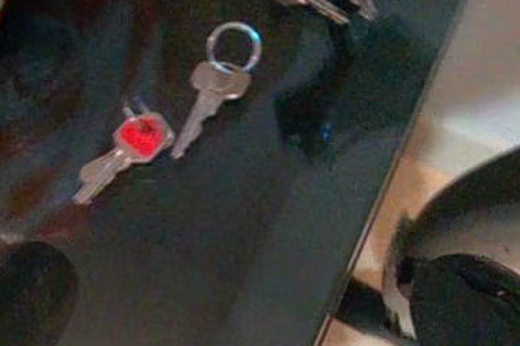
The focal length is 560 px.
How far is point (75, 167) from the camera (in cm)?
26.8
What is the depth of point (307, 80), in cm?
27.6
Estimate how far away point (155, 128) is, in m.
0.263
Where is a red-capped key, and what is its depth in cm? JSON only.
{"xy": [145, 133], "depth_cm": 26.3}
